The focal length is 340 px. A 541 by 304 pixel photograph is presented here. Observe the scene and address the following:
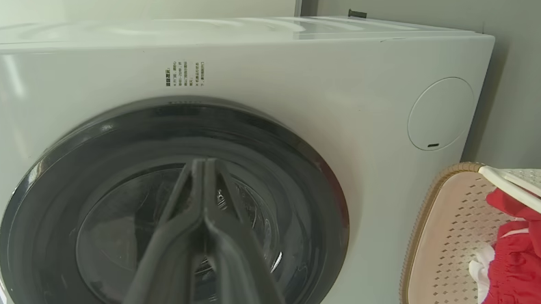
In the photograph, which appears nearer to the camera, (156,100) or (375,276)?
(156,100)

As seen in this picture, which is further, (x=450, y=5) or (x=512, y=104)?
(x=450, y=5)

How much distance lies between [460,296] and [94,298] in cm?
55.6

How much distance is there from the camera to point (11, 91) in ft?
1.146

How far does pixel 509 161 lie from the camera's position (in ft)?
1.727

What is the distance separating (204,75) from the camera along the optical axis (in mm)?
405

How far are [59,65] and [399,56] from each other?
421 mm

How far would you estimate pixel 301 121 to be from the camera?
464 mm

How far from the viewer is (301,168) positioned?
0.457 metres

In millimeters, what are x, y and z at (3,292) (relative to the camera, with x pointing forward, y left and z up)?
(461, 416, -220)

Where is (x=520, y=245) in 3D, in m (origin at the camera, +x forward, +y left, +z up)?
(0.441, -0.301, -0.114)

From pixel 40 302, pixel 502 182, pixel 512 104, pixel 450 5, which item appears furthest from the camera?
pixel 450 5

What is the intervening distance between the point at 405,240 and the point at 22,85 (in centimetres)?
61.4

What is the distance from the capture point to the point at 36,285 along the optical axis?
1.366ft

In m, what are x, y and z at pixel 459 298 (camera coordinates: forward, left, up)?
(0.534, -0.281, -0.220)

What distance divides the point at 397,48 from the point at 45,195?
0.484m

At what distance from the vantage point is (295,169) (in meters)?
0.459

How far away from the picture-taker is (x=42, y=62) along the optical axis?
348mm

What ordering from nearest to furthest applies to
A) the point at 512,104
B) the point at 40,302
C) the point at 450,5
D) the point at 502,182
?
the point at 502,182, the point at 40,302, the point at 512,104, the point at 450,5

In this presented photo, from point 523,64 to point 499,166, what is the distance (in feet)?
0.478

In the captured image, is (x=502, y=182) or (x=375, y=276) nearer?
(x=502, y=182)

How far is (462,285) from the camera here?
0.535m

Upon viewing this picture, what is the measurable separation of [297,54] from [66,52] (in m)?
0.272
